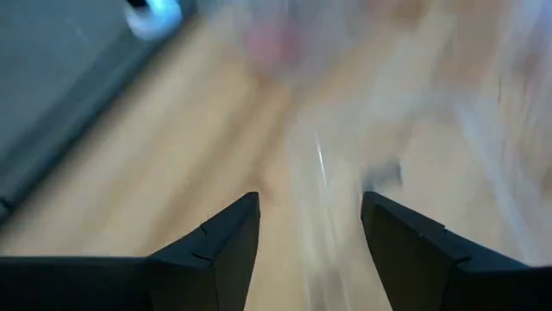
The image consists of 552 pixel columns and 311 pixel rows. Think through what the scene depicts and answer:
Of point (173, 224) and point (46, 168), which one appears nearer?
point (173, 224)

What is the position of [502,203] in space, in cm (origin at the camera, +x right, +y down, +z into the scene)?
(19.6, 3.9, 24.1)

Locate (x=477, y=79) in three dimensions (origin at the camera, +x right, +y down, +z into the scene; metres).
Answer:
(0.216, -0.085, 0.300)

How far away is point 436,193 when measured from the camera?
25.2 centimetres

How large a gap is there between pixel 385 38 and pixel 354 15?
57 millimetres

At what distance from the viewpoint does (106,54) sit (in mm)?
366

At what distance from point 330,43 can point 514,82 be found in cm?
20.3

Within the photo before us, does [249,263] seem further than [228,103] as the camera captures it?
No

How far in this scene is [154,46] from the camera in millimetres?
391

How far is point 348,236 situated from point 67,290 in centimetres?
23.2

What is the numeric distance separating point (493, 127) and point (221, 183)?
277mm

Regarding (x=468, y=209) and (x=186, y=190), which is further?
(x=186, y=190)

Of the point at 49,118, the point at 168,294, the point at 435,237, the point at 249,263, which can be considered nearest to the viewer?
the point at 168,294

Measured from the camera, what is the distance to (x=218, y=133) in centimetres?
31.1

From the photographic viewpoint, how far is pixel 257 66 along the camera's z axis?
0.349 m

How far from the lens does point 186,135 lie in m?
0.316

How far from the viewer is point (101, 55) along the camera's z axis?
0.363 meters

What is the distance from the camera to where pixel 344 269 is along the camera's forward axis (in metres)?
0.233

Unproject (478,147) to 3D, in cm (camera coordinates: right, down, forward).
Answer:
(19.3, -1.1, 26.6)

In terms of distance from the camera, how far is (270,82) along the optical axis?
33.4 centimetres

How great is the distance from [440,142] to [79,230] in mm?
370

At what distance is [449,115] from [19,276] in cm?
33.2

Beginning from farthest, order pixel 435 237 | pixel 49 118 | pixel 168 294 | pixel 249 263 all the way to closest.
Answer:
pixel 49 118 → pixel 249 263 → pixel 435 237 → pixel 168 294
